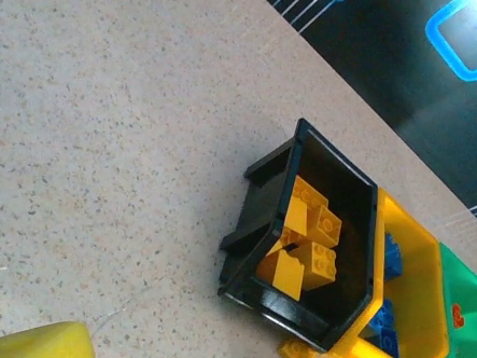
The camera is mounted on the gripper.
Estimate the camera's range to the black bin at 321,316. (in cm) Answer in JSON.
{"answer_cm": 36.4}
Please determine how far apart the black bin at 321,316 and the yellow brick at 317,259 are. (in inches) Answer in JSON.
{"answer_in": 2.2}
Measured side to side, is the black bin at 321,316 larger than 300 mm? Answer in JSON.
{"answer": false}
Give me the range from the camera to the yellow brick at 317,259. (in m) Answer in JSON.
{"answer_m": 0.396}
